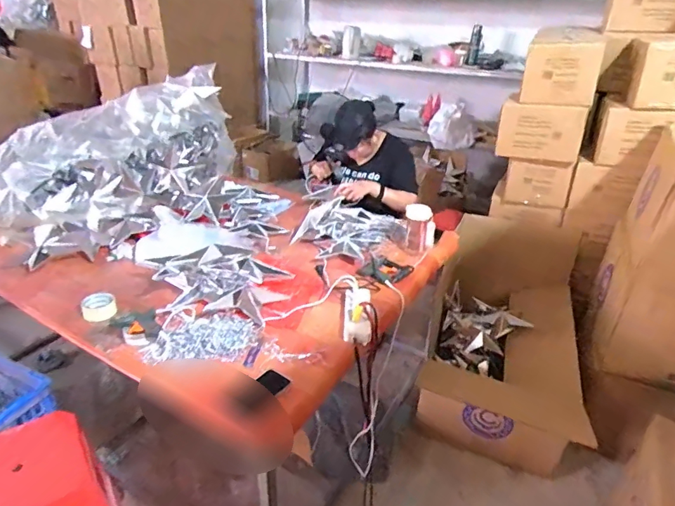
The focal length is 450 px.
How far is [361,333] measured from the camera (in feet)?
3.778

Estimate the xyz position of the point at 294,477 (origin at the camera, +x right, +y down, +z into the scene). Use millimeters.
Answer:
(-135, 699, 1387)

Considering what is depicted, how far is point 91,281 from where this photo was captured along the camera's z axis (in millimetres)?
1349

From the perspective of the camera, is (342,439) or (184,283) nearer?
(184,283)

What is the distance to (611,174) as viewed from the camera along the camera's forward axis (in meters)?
1.854

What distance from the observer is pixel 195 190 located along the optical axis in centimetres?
172.6

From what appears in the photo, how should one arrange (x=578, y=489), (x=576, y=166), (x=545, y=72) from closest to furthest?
(x=578, y=489), (x=545, y=72), (x=576, y=166)

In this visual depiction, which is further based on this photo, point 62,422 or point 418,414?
point 418,414

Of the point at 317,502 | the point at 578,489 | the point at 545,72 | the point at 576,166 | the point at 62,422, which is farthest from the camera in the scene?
the point at 576,166

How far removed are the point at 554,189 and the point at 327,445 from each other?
4.792 ft

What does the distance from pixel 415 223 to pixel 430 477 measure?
3.062 ft

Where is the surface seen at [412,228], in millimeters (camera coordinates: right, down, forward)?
(257, -83, 1530)

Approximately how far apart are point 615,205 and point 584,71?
0.621m

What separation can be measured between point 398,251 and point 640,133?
1085mm

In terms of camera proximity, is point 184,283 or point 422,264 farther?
point 422,264

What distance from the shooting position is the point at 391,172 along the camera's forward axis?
2018 mm

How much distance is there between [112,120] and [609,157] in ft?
6.246

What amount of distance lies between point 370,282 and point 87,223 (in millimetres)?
929

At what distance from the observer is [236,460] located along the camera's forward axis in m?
1.420

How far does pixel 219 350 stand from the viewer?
1065 millimetres

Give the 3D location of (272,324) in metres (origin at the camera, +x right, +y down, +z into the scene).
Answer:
(-0.171, 0.190, 1.170)

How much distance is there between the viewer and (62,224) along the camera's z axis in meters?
1.385

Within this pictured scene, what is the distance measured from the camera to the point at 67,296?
1345 millimetres
